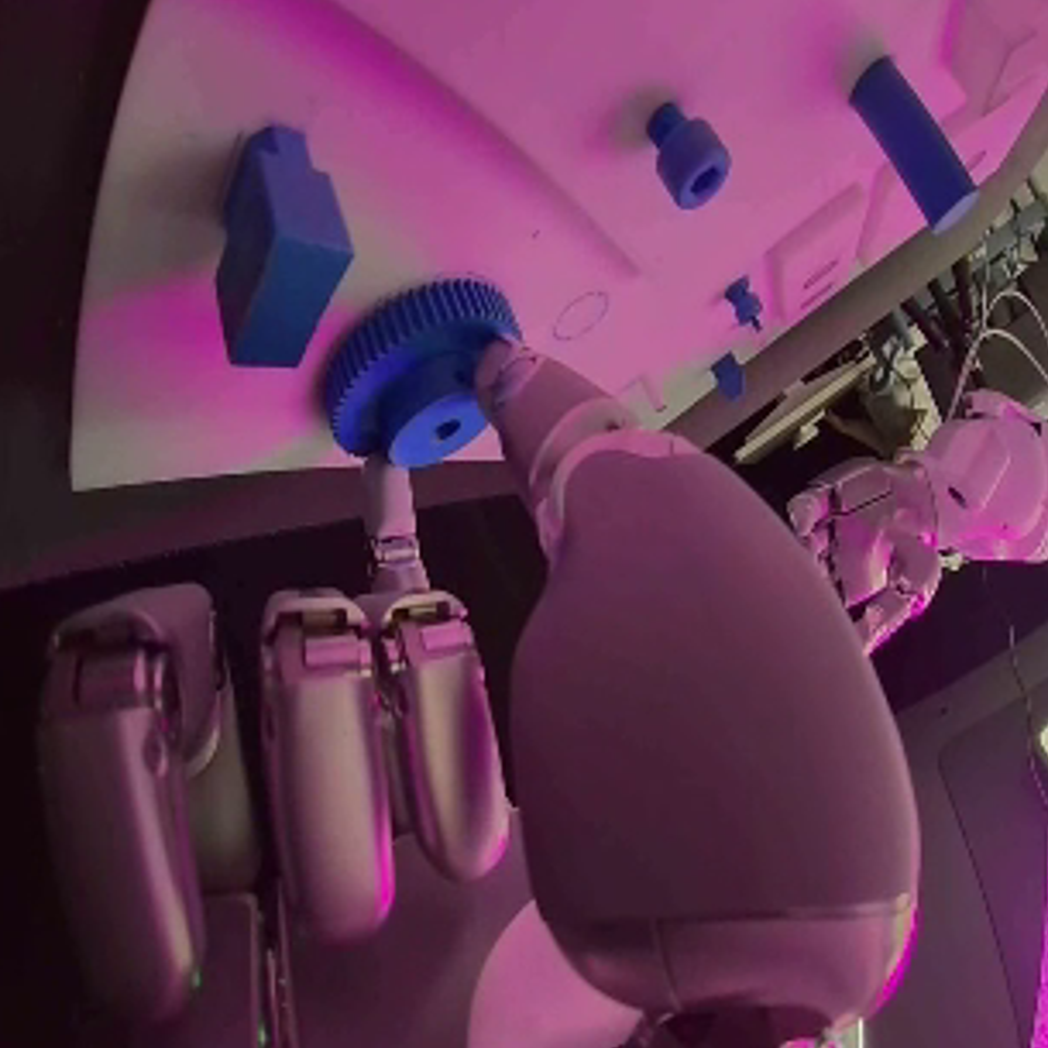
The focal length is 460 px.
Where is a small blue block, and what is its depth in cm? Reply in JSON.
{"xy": [286, 252], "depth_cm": 5.2}
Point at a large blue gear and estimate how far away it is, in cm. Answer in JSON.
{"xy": [403, 389], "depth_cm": 11.6}
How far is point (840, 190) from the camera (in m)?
0.152
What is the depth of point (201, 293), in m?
0.075
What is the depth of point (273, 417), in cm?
12.1
